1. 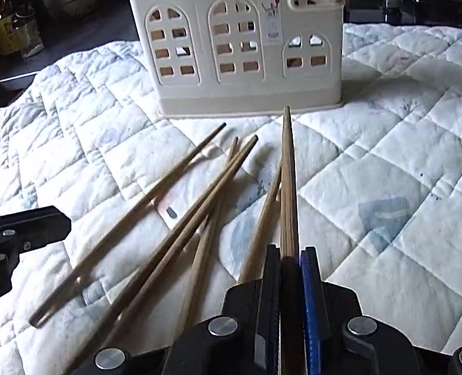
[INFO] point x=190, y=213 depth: 10.1in.
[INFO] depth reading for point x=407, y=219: 9.1in.
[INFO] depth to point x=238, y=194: 10.9in.
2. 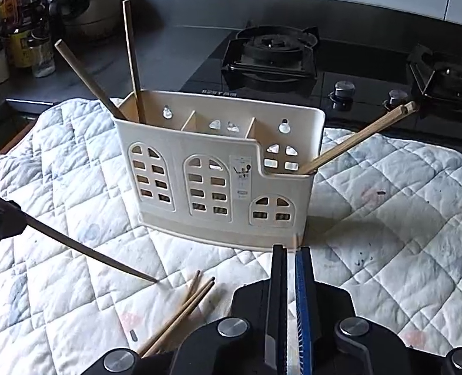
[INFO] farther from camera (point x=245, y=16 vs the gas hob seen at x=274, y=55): Point x=245, y=16.
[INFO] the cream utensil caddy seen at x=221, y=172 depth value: 12.9in.
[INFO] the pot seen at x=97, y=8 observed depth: 35.4in.
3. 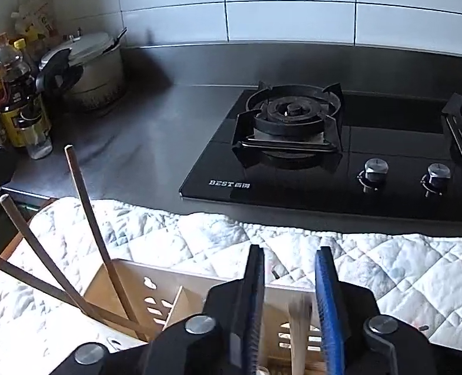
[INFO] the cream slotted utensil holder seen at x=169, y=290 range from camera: 11.4in.
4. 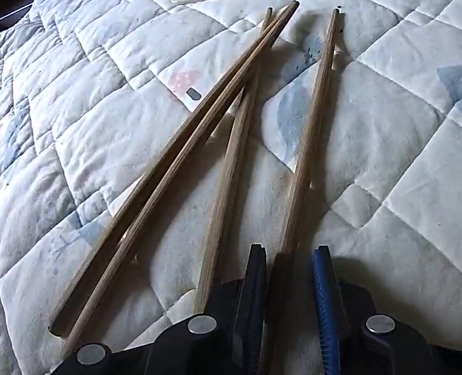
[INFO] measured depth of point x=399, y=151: 5.8in.
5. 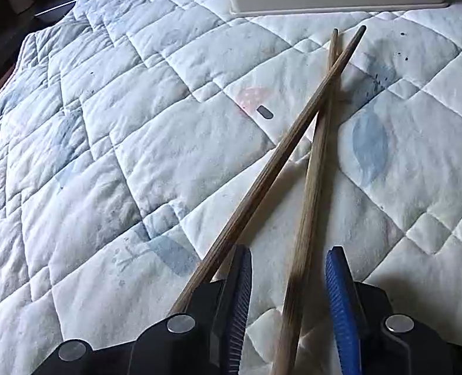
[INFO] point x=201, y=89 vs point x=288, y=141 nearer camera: Point x=288, y=141.
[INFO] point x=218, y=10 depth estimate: 12.3in.
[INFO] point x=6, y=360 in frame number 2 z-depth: 11.2in.
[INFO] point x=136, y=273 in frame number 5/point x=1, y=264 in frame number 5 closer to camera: Point x=136, y=273 in frame number 5.
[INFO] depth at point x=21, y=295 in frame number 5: 6.8in.
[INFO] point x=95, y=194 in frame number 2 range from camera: 18.1in.
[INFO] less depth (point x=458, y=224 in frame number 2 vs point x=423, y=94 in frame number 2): Point x=458, y=224 in frame number 2.
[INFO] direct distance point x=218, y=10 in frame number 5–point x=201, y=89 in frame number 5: 5.0in.
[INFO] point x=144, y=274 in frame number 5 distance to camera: 6.3in.
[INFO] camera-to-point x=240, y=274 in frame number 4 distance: 5.2in.
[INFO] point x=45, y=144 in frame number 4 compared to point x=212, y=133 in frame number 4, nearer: Point x=212, y=133 in frame number 4.
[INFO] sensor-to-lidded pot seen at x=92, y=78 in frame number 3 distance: 34.6in.
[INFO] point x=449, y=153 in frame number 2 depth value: 19.5in.
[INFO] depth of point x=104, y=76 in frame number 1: 19.4in.
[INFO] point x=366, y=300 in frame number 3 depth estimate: 3.7in.
